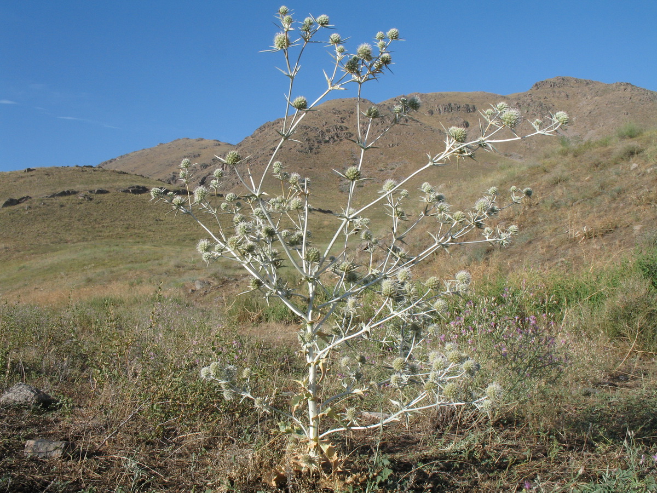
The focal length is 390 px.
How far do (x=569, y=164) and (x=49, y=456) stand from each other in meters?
14.9

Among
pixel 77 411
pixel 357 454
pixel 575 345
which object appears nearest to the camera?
pixel 357 454

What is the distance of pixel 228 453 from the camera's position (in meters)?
2.63

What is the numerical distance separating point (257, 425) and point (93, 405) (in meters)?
1.50

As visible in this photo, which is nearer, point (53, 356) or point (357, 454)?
point (357, 454)

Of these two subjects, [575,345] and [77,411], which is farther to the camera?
[575,345]

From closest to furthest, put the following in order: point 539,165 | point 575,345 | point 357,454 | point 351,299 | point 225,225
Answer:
point 351,299 < point 357,454 < point 575,345 < point 539,165 < point 225,225

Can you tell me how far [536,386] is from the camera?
3.48m

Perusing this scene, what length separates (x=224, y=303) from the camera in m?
9.20

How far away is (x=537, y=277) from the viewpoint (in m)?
6.07

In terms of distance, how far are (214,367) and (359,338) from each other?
8.82 feet

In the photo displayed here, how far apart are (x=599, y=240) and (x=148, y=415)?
8628 millimetres

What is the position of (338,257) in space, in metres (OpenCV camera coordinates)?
(0.06, 0.07, 2.43)

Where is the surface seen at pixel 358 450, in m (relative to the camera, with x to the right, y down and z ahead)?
(0.22, 1.48, 2.83)

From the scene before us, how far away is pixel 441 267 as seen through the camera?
8867mm

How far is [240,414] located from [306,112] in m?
2.61

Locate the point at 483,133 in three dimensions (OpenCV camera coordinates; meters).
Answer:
(0.84, -0.61, 2.11)

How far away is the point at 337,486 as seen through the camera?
7.15 feet

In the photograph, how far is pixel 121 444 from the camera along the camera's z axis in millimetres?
2926

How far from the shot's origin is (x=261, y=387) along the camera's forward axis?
385 cm

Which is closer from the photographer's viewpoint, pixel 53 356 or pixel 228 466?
pixel 228 466

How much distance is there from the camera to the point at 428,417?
3.24 meters

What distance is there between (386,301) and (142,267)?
23551mm
